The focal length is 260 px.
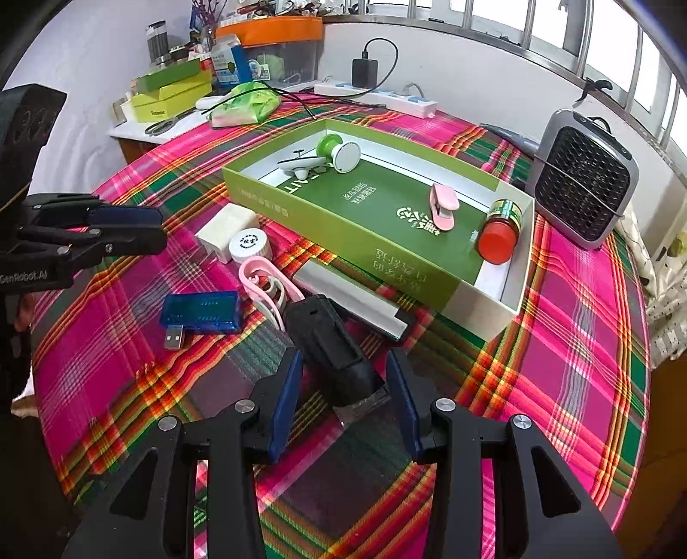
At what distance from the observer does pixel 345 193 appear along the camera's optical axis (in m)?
0.220

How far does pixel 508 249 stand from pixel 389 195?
111 millimetres

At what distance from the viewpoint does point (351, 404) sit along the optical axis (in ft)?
0.359

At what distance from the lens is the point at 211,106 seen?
0.430m

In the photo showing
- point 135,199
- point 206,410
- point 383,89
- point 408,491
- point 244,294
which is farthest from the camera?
point 383,89

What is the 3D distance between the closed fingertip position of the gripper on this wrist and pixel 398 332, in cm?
3.3

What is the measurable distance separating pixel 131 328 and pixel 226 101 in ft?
1.251

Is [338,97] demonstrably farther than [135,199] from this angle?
Yes

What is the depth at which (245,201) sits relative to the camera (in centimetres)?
20.1

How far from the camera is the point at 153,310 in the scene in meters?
0.150

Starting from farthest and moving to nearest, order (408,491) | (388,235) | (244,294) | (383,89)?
(383,89) > (388,235) > (244,294) > (408,491)

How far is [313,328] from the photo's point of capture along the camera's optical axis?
4.95 inches

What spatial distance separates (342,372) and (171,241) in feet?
0.592

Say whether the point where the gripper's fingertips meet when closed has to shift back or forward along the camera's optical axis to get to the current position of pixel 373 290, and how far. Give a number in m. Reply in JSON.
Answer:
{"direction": "forward", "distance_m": 0.035}

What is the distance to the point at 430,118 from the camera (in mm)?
387

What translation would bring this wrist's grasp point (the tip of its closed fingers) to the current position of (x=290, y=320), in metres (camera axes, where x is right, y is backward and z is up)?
(-0.027, -0.002, 0.021)

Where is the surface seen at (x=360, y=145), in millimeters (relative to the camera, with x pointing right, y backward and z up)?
(21, -259, 157)

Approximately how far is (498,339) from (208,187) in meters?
0.286

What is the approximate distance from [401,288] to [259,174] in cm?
17.3

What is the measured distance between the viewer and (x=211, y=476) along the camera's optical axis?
0.153 ft

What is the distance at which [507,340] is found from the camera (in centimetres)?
14.3

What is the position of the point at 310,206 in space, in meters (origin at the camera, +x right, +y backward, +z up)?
(-0.019, -0.157, 0.051)

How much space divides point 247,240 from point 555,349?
22.6 cm

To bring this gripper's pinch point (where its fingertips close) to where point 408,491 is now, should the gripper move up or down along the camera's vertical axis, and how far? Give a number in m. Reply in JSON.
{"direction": "down", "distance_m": 0.061}

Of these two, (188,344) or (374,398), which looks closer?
(374,398)

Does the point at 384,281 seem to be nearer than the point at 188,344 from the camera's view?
No

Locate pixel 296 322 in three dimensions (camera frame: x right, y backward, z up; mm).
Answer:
(-22, -129, -17)
